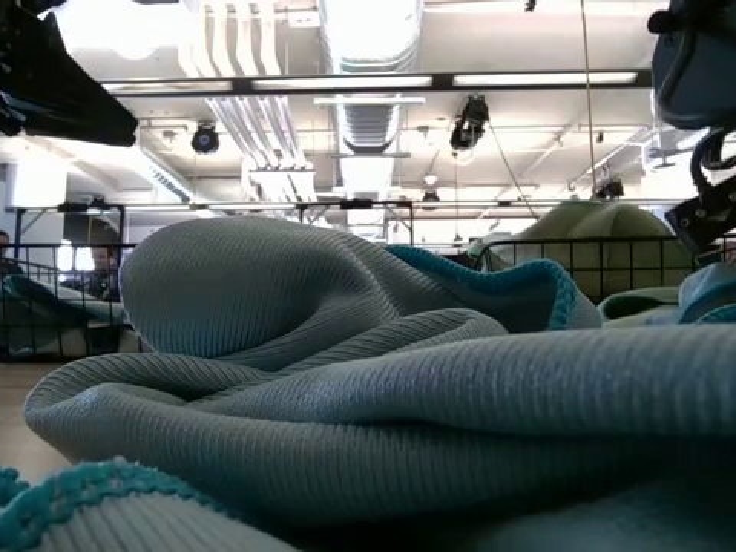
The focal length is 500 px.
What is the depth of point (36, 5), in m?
0.351
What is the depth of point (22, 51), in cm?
29.2
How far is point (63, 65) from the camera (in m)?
0.318
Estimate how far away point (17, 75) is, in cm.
29.3
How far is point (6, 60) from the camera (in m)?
0.290
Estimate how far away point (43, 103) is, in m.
0.311
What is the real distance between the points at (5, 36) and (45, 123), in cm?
8.4
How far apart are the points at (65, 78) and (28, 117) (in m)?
0.064
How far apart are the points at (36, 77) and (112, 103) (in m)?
0.045
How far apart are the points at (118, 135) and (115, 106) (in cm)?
4.5
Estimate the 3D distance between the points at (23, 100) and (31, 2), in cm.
9.1
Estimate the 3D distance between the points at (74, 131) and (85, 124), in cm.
0.9
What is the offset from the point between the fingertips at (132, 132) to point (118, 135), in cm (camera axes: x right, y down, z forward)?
-1.6, -0.1, 1.2
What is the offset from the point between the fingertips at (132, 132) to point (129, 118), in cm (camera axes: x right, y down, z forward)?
0.7, -0.3, -2.2
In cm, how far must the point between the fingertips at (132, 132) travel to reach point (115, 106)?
3.0
